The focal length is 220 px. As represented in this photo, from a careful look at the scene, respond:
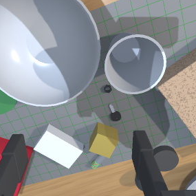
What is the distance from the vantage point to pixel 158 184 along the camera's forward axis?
0.119 metres

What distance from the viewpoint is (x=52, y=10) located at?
0.345 m

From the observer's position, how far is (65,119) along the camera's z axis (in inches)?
16.96

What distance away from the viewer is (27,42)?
36.9cm

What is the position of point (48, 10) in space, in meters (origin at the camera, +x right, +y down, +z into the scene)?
(-0.078, -0.137, 0.346)

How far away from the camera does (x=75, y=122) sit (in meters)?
0.434

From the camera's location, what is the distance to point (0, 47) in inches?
13.80

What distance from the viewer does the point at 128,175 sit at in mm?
486

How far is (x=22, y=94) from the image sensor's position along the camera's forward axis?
35.5 cm

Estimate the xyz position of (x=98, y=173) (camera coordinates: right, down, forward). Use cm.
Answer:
(-0.1, 16.7, 48.5)

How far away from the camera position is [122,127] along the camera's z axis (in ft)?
1.436
